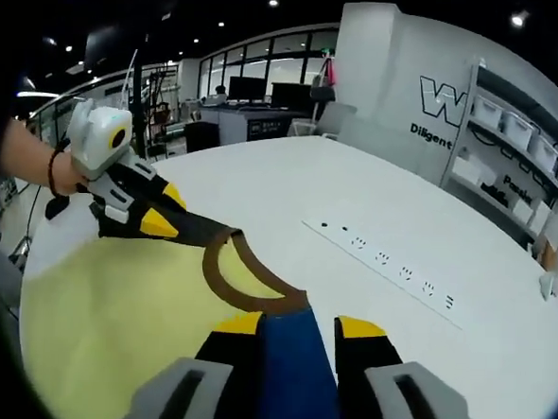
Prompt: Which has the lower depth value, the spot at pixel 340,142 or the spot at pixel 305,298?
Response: The spot at pixel 305,298.

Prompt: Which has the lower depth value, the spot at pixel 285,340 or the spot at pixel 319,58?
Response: The spot at pixel 285,340.

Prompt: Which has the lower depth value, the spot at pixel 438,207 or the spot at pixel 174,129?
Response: The spot at pixel 438,207.

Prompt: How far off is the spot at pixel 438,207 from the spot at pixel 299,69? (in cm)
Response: 379.6cm.

